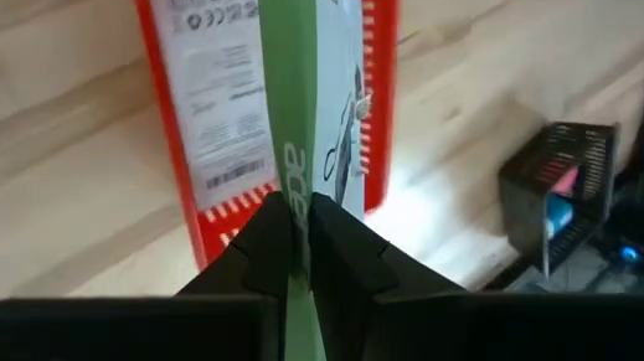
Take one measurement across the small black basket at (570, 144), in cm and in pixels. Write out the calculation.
True size: about 14.8 cm
Edge pixels: (509, 237), (616, 130)
Size in pixels = sqrt((616 - 509)^2 + (237 - 130)^2) = 151 px
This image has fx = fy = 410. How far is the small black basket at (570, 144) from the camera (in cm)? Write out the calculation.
Distance = focal length * true size / size in pixels = 410 * 14.8 / 151 = 40.2 cm
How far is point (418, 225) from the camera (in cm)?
37.2
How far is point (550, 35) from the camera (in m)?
0.360
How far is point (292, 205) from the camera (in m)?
0.099
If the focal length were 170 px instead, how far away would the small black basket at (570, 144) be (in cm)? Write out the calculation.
Distance = focal length * true size / size in pixels = 170 * 14.8 / 151 = 16.7 cm
